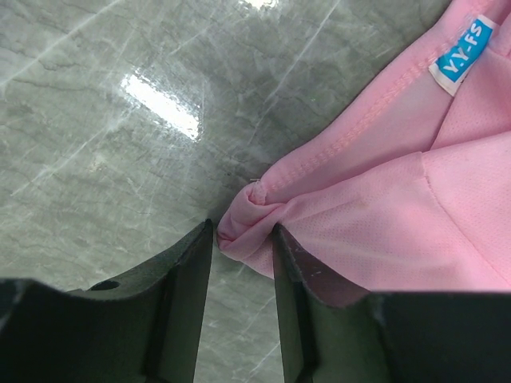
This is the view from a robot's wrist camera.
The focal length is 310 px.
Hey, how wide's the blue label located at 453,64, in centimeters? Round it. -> approximately 1 cm
